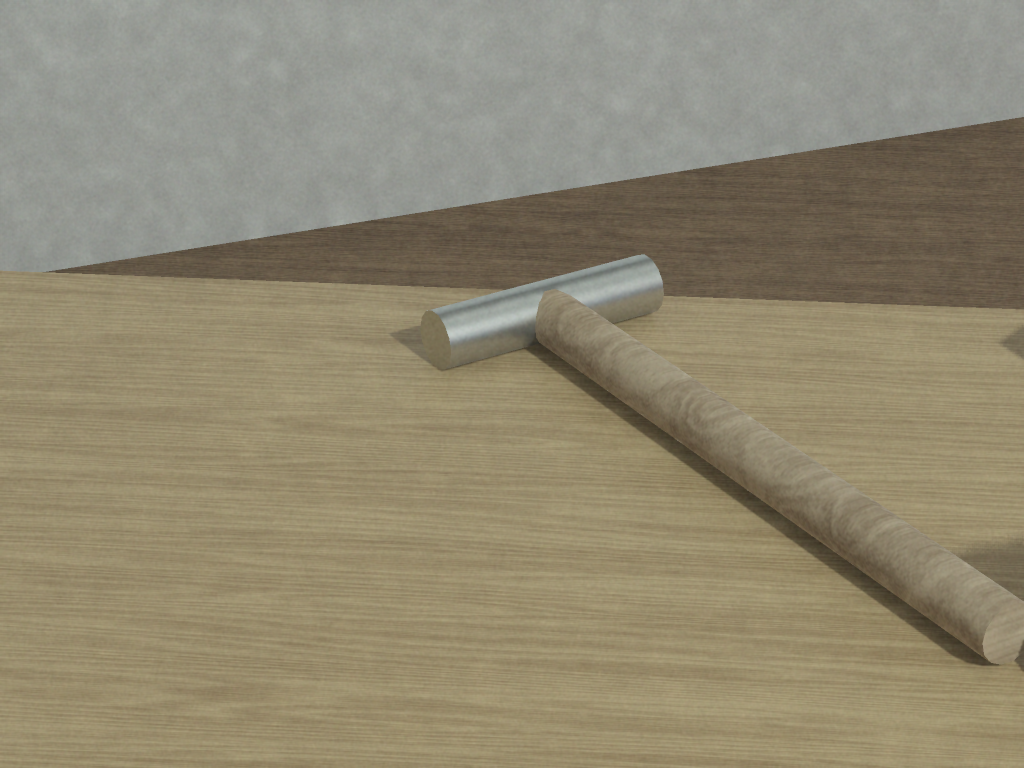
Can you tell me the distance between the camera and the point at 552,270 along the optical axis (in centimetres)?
355.7

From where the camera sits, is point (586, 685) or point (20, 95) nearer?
point (586, 685)

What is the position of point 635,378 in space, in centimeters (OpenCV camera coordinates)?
(5.2, -0.2, 126.0)

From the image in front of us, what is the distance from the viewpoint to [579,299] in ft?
4.366

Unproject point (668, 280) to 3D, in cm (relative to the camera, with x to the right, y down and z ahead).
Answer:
(18.3, -12.1, 352.8)

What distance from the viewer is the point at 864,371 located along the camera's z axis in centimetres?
131.0

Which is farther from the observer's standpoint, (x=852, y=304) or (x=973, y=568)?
(x=852, y=304)

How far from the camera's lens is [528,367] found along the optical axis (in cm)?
131.7

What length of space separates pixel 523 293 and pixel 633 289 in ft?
0.174

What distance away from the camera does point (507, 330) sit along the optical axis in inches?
51.74

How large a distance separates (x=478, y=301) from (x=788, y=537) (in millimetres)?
206

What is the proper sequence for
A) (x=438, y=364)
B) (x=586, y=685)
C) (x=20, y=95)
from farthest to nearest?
(x=20, y=95) → (x=438, y=364) → (x=586, y=685)

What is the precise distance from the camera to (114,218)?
11.722 feet

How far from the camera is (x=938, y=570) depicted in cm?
110.9

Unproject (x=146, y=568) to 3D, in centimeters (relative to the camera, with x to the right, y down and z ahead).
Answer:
(-14.1, 7.1, 116.5)

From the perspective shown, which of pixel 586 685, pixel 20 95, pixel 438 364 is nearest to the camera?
pixel 586 685

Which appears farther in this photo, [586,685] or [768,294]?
[768,294]

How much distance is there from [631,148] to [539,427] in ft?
8.332

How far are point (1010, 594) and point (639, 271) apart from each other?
30.9 centimetres

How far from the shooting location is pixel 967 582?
1.099 m

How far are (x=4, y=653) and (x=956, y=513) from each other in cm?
37.6

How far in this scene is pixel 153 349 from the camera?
4.387ft

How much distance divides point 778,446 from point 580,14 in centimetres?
252.8
